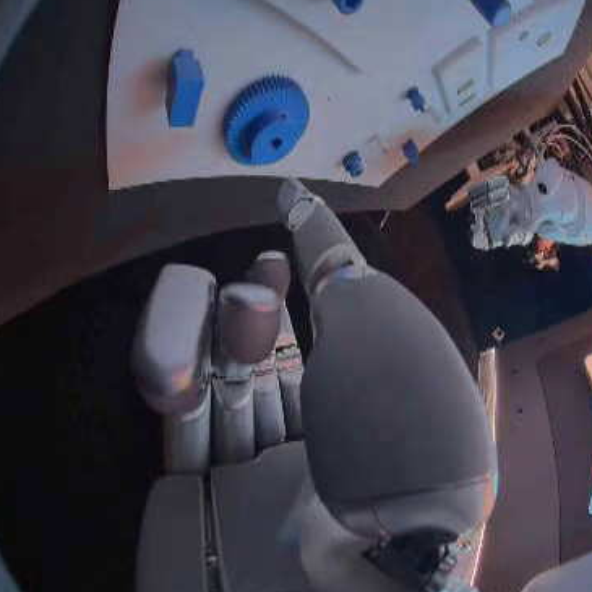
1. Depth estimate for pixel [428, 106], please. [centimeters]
Approximately 18.6 centimetres.
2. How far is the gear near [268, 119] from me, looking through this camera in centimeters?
Approximately 11.9 centimetres.
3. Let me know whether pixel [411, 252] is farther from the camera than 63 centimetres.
Yes.
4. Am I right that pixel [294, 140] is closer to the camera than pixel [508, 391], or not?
Yes.
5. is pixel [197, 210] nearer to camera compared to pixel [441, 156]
Yes.
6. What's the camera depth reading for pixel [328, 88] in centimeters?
Approximately 13.2 centimetres.
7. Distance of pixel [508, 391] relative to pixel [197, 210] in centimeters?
Approximately 282.7 centimetres.
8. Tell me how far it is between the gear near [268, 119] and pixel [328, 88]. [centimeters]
Approximately 5.3 centimetres.
